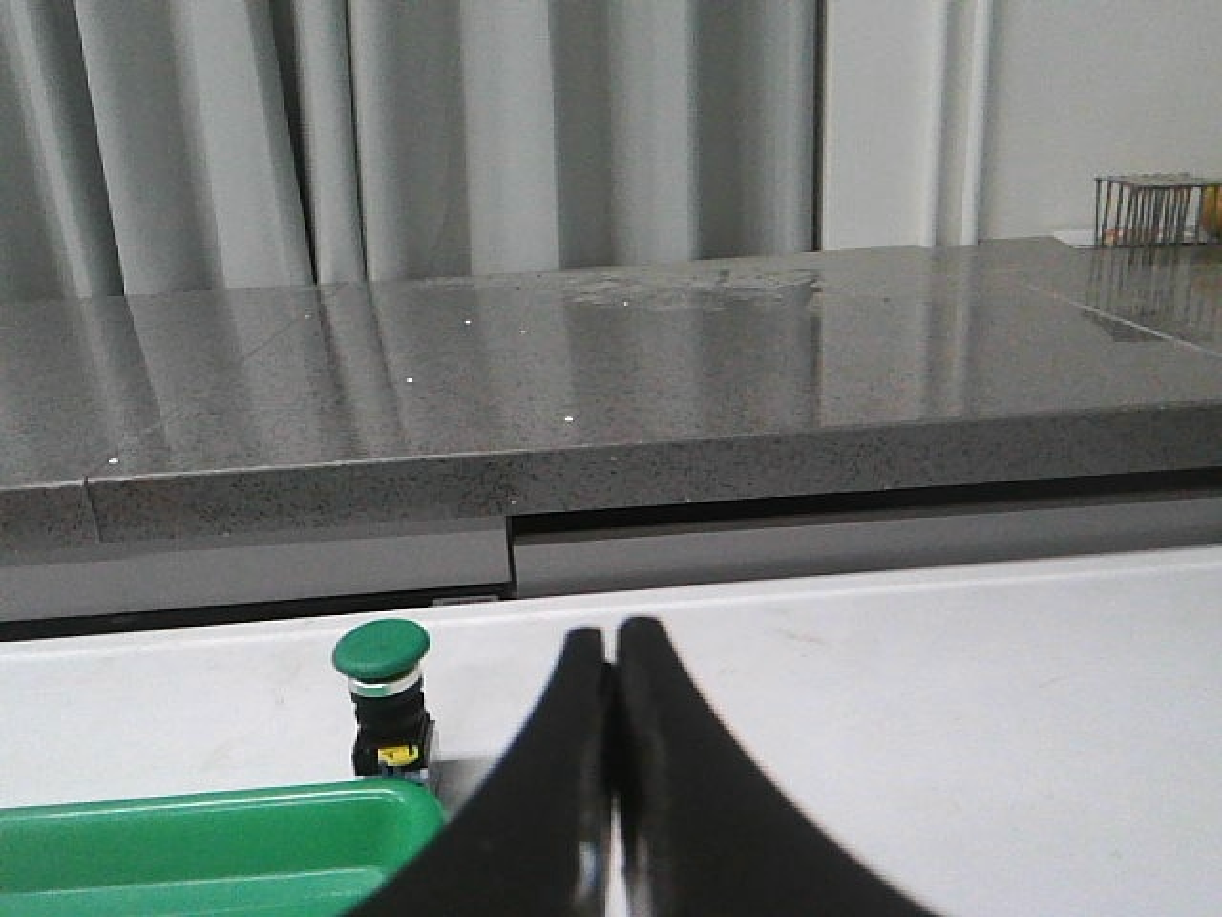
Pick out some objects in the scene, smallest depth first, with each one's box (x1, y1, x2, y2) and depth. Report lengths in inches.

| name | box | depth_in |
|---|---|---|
| green tray | [0, 779, 443, 917] | 14.6 |
| black bottle with green cap | [332, 619, 433, 783] | 14.7 |
| metal wire basket | [1094, 174, 1222, 248] | 39.0 |
| gray curtain | [0, 0, 817, 300] | 41.7 |

